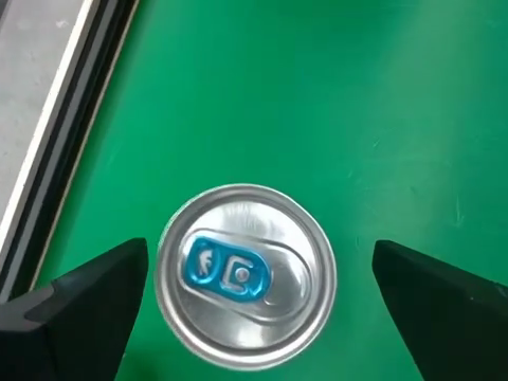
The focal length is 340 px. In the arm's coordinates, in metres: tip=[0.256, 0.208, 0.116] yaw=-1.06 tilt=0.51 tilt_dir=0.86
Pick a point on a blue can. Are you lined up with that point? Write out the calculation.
Blue can: pixel (247, 280)
Going straight down, the gripper lands at: (262, 253)
Error right in the image ≈ -0.002 m
Error up in the image ≈ -0.007 m
Image right, in the arm's axes = (cos(yaw), sin(yaw)) = (cos(-1.06), sin(-1.06)) = (0.489, -0.872)
Image up, in the arm's axes = (-sin(yaw), cos(yaw)) = (0.872, 0.489)
Move = error right · image right + error up · image up = -0.002 · (0.489, -0.872) + (-0.007) · (0.872, 0.489) = (-0.007, -0.002) m
New position = tip + move = (0.256, 0.208) + (-0.007, -0.002) = (0.249, 0.206) m
Distance to move = √((-0.007)² + (-0.002)²) = 0.007 m
Lined up (within 0.02 m)? 0.007 < 0.02, so yes
